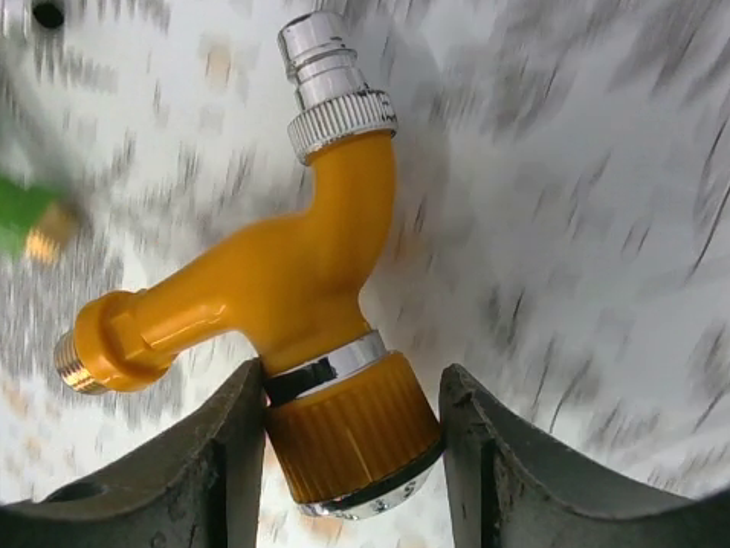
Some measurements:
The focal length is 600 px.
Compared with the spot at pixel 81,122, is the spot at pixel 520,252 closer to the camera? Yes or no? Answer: yes
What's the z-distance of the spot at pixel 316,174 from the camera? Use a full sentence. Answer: The spot at pixel 316,174 has a depth from the camera of 12.9 cm.
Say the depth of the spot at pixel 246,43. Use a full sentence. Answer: The spot at pixel 246,43 is at a depth of 15.6 cm.
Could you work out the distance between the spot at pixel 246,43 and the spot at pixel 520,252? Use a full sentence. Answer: The direct distance between the spot at pixel 246,43 and the spot at pixel 520,252 works out to 8.7 cm.
